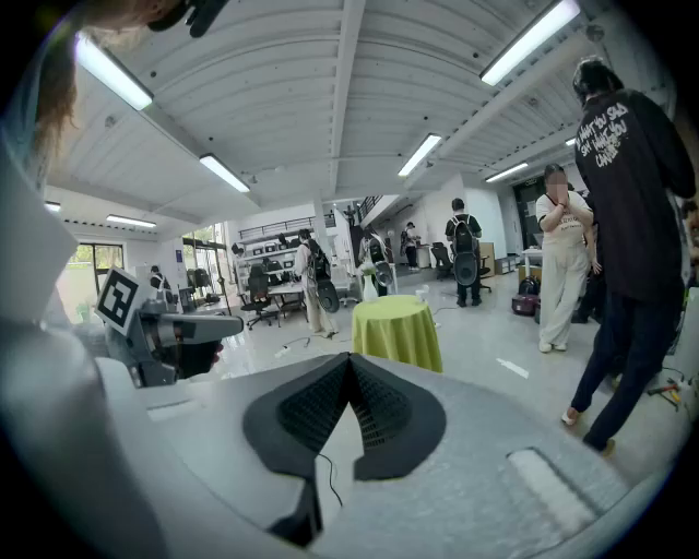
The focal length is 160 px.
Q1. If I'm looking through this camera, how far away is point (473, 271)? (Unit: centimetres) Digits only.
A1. 206.8

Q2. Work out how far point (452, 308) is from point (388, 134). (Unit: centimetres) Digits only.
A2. 289.9

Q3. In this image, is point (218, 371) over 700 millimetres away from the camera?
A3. yes

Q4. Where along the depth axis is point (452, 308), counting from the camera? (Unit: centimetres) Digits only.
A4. 231.3

